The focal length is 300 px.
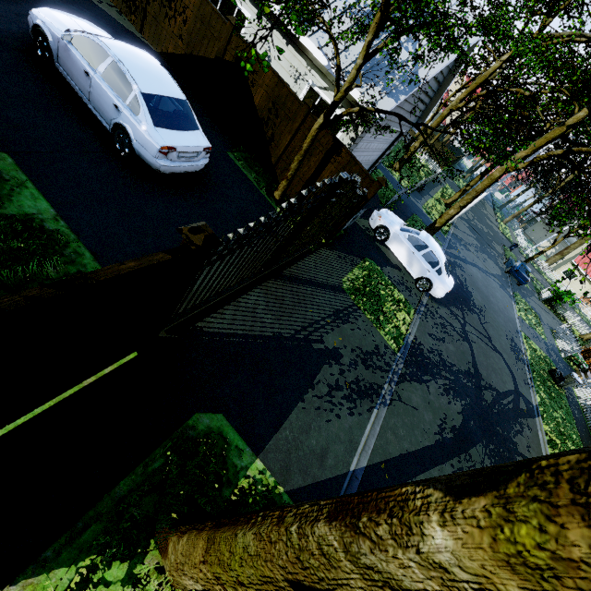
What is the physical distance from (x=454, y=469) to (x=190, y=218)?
29.0ft

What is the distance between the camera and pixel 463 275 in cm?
1783

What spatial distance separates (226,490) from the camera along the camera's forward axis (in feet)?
13.8

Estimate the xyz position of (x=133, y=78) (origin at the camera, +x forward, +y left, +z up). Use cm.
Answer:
(580, 318, 427)

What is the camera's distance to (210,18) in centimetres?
882

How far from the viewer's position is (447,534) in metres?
1.13

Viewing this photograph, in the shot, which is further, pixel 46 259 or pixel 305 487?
pixel 305 487

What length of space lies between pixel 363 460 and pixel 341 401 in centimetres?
119

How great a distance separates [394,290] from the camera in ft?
36.3

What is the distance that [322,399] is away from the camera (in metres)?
6.14

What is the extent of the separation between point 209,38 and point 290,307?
8.78 metres

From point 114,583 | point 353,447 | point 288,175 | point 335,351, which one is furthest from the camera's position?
point 288,175

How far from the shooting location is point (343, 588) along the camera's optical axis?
153cm

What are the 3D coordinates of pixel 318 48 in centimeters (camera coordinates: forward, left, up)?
(934, -72, 781)

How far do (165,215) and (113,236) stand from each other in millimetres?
1291

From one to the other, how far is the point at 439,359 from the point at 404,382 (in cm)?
267

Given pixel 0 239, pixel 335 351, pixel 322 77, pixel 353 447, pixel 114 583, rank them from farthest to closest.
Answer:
pixel 322 77 → pixel 335 351 → pixel 353 447 → pixel 0 239 → pixel 114 583

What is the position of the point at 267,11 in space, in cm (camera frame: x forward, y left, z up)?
(423, 40, 407)

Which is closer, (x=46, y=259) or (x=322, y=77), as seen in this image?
(x=46, y=259)

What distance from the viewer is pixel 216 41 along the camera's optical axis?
8992 millimetres

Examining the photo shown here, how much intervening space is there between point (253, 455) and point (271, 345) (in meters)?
2.06

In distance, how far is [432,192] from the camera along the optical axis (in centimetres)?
2689
